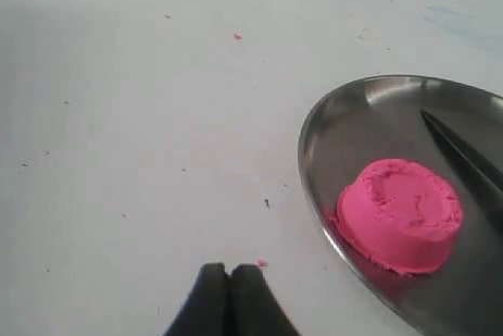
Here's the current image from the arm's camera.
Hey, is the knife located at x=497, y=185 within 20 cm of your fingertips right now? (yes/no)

no

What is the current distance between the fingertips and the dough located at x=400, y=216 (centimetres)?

approximately 20.6 cm

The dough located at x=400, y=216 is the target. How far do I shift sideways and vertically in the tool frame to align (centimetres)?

9.8 cm right, 6.3 cm down

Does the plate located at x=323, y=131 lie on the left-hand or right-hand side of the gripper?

right

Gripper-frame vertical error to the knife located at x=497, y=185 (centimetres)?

7.9 cm down

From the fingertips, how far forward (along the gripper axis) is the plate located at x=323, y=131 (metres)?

approximately 0.267 m

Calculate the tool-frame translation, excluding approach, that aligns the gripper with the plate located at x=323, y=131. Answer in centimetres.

7.0 cm right, 4.3 cm down

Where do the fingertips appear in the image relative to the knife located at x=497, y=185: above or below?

below

